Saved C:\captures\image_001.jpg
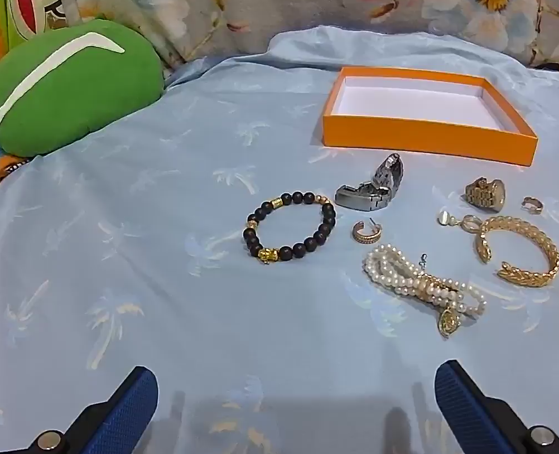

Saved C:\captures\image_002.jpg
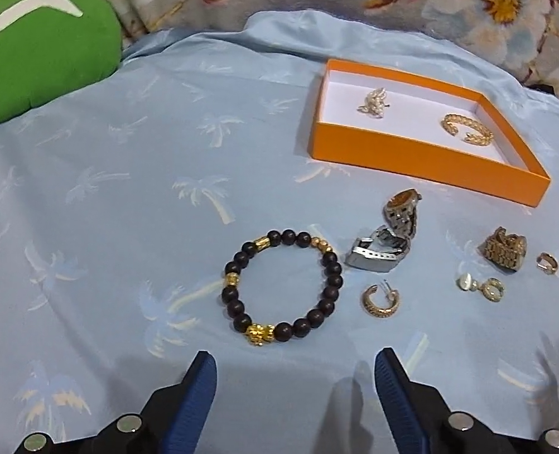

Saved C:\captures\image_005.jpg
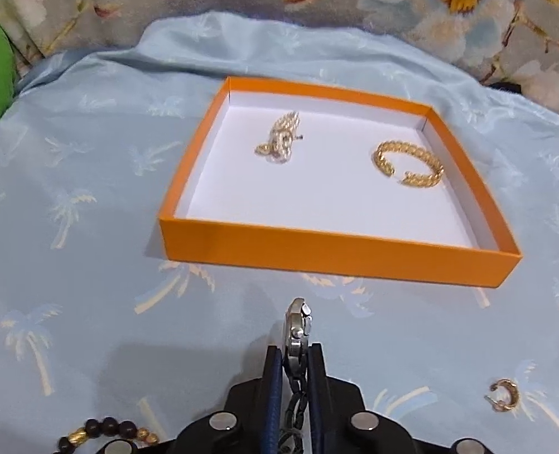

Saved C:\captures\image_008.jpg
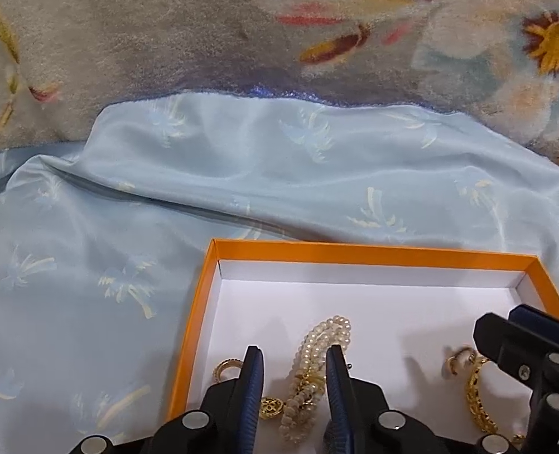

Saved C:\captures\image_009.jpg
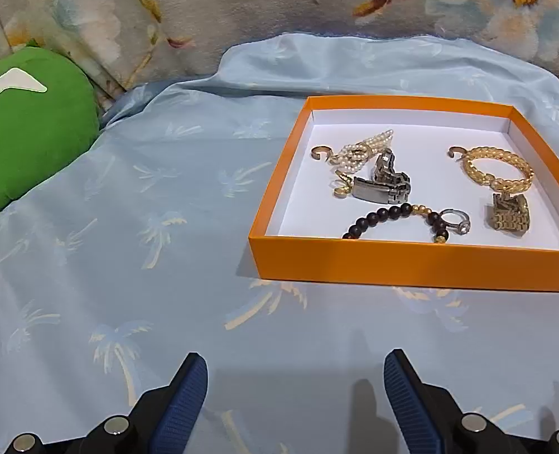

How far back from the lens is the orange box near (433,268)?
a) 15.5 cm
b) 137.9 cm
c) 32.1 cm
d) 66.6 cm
a
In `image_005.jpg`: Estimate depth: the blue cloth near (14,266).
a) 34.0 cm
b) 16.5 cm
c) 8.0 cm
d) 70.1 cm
b
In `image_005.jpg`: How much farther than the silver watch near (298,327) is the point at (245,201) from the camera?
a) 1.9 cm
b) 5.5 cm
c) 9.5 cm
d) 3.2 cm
c
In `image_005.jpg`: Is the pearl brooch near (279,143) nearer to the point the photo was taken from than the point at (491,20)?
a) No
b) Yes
b
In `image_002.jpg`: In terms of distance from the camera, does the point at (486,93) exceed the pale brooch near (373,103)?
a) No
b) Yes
b
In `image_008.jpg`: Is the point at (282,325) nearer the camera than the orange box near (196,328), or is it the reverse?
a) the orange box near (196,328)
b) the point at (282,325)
a
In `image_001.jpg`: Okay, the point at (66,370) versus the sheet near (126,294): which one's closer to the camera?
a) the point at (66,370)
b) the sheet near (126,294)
a
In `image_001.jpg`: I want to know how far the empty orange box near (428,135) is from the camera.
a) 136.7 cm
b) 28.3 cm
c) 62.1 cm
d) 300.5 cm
b
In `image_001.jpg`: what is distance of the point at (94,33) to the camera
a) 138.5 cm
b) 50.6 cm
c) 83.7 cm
b
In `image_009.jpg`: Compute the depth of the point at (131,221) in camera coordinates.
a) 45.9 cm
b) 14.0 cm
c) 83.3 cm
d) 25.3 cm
d
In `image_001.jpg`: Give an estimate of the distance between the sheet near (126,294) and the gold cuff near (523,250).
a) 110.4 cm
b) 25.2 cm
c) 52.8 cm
b
